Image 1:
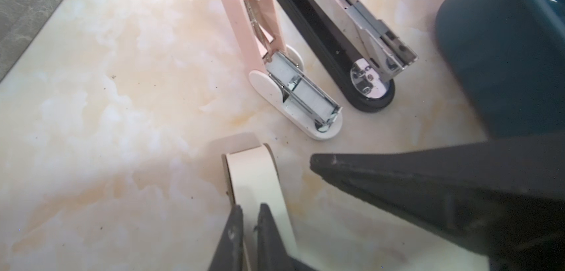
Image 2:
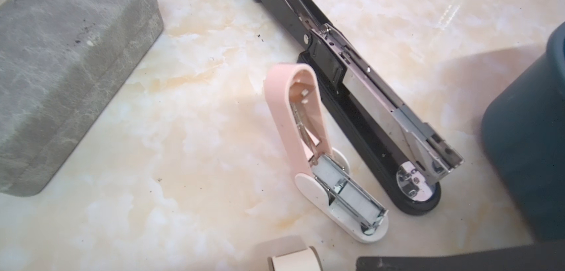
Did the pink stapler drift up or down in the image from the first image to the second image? down
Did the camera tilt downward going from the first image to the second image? no
